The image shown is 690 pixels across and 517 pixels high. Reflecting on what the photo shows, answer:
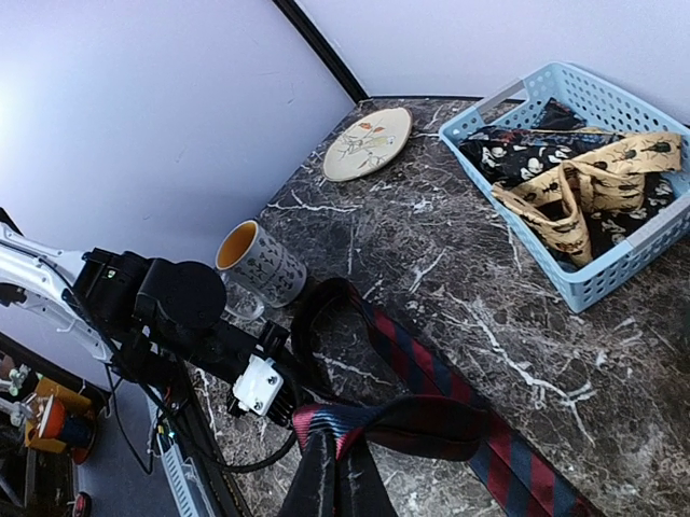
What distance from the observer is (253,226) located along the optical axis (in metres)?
0.53

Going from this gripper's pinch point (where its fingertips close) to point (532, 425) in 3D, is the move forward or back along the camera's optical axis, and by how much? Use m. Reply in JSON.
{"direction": "forward", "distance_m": 0.177}

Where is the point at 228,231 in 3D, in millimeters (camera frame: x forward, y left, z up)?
(828, 246, 65)

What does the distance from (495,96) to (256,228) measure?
37.5 cm

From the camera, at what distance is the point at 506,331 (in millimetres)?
339

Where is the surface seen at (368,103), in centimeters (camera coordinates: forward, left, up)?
(81.6, -7.9, 36.5)

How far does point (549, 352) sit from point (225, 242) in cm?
45.9

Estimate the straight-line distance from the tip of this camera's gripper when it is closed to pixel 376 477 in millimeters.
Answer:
27

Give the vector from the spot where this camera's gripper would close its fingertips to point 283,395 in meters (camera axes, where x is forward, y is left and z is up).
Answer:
(0.181, 0.041, -0.056)

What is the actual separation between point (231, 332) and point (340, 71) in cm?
73.5

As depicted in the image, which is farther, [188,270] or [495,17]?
[495,17]

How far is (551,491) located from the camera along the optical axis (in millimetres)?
224

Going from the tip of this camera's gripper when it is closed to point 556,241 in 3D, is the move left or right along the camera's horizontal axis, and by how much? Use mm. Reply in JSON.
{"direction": "right", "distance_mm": 182}

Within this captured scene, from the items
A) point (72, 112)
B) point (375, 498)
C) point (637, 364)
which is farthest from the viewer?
point (72, 112)

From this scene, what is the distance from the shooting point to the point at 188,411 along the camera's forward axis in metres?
0.56

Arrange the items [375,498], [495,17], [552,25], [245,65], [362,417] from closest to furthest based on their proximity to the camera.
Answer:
[375,498], [362,417], [552,25], [495,17], [245,65]

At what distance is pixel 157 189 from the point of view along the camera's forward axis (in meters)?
0.72

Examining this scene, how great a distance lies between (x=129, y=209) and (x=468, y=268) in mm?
665

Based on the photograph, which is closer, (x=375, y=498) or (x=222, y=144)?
(x=375, y=498)

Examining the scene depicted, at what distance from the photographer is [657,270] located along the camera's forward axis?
0.26 meters

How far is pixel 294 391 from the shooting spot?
10.83 inches

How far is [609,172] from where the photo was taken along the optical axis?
0.27 m

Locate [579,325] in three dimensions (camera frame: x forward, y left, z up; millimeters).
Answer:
(293, -231, -63)

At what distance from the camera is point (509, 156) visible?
1.266 ft

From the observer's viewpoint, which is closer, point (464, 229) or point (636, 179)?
point (636, 179)

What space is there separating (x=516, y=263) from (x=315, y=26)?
28.28 inches

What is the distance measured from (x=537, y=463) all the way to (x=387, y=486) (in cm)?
14.6
